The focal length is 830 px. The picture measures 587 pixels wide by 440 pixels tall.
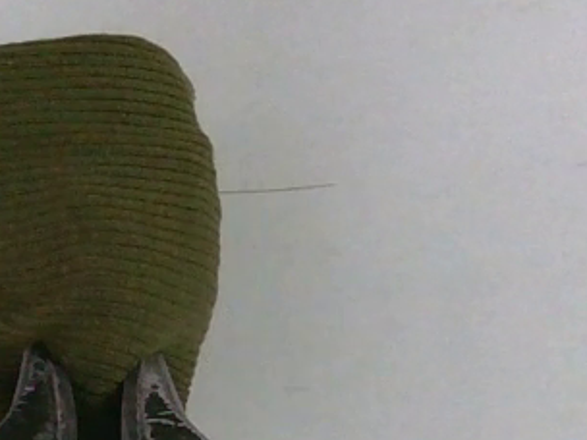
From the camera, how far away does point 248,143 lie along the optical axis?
7.00 inches

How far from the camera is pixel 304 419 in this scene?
6.54 inches

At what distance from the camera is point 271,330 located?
0.170 metres

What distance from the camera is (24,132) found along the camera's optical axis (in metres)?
0.134

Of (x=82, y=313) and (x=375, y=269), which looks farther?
(x=375, y=269)

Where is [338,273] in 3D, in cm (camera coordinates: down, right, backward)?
(1.1, 0.8, -17.3)

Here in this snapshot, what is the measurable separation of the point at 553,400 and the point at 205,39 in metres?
0.101

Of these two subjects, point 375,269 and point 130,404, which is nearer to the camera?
point 130,404

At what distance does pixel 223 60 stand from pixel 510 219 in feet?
0.220

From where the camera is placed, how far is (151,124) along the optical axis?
0.140m

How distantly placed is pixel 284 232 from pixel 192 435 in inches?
2.98

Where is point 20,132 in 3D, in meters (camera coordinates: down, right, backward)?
(-0.015, -0.046, -0.134)

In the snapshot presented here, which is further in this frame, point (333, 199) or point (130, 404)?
point (333, 199)

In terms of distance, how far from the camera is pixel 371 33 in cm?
18.4

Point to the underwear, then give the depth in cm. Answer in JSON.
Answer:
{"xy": [70, 211], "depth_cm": 13.1}

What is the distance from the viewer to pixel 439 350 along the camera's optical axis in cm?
17.1

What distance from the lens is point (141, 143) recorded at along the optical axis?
0.138 metres

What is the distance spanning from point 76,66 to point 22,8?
0.056 m
